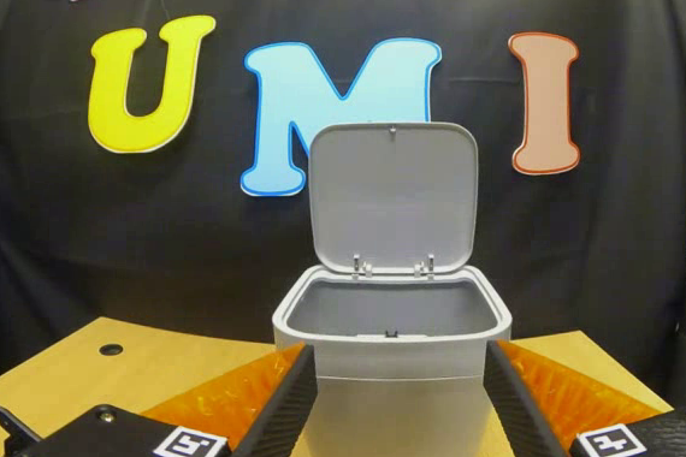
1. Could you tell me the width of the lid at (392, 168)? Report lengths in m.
0.191
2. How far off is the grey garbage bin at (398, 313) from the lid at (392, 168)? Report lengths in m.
0.204
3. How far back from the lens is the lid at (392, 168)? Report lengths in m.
0.424
